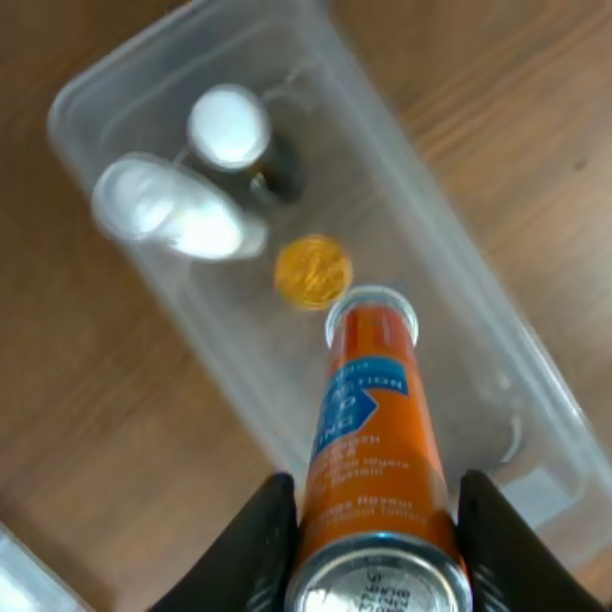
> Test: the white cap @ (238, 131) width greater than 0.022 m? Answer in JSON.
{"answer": true}
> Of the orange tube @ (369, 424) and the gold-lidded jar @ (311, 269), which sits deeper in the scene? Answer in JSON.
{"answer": "gold-lidded jar"}
